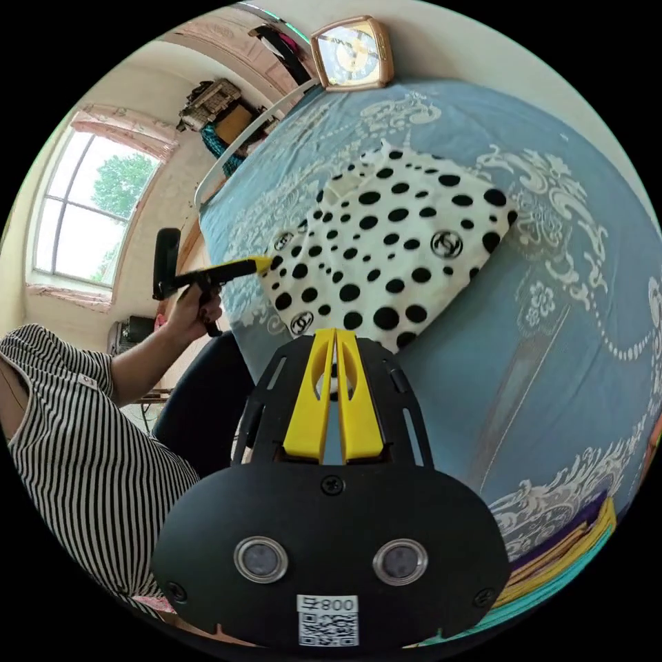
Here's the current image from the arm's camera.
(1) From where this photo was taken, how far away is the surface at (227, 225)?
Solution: 58 centimeters
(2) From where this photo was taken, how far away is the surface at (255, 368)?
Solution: 38 centimeters
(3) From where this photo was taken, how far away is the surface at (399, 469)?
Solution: 5 centimeters
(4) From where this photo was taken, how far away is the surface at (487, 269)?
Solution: 20 centimeters
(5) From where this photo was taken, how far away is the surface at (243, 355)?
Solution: 40 centimeters
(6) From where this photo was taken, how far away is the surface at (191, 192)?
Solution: 203 centimeters
